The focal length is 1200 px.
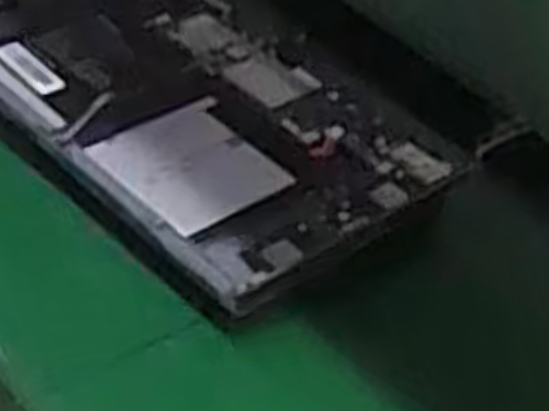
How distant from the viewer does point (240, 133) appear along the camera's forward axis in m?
0.587

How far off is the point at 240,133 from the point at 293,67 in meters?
0.064

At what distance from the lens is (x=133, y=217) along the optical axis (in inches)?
21.05

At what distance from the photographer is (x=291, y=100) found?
61.8 centimetres

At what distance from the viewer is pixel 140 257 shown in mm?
535

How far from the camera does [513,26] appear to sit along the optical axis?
110.9 centimetres

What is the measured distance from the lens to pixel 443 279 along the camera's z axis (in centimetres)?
62.7

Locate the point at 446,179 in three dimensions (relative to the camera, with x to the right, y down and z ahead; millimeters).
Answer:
(81, -12, 586)

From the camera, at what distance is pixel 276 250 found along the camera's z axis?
526 millimetres

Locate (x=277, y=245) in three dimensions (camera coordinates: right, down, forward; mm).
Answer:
(1, 17, 530)

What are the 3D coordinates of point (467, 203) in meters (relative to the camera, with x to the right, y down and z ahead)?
(0.099, -0.001, 0.639)

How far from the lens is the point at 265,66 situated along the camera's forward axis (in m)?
0.630

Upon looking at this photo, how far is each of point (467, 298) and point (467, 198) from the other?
5.2cm

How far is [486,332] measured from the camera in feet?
2.032

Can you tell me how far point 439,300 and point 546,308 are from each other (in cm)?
5.2
